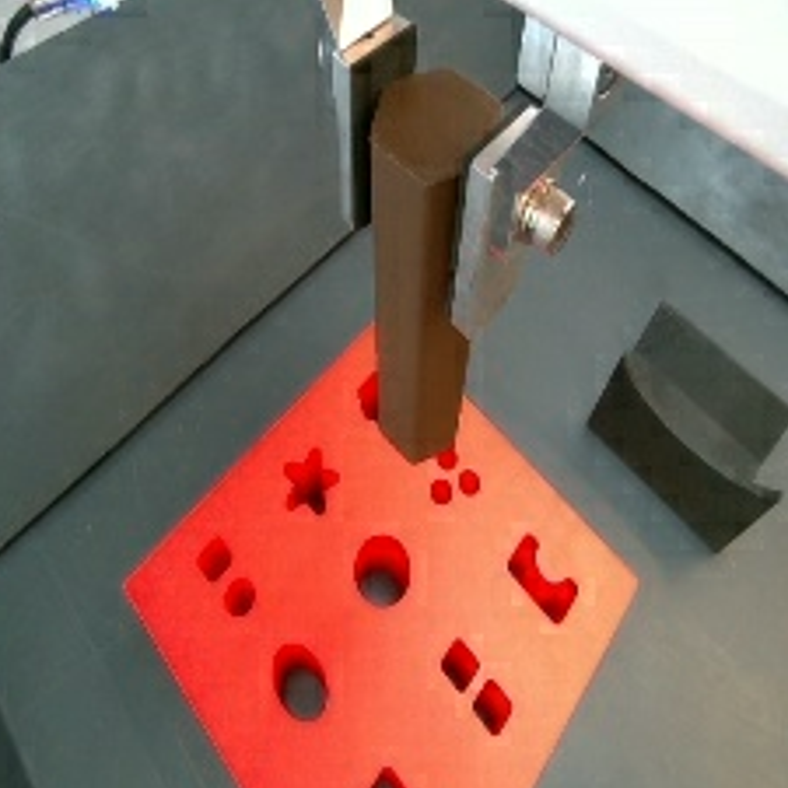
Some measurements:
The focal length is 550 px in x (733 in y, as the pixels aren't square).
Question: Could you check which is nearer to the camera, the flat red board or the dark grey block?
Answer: flat red board

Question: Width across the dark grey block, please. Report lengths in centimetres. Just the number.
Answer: 14.8

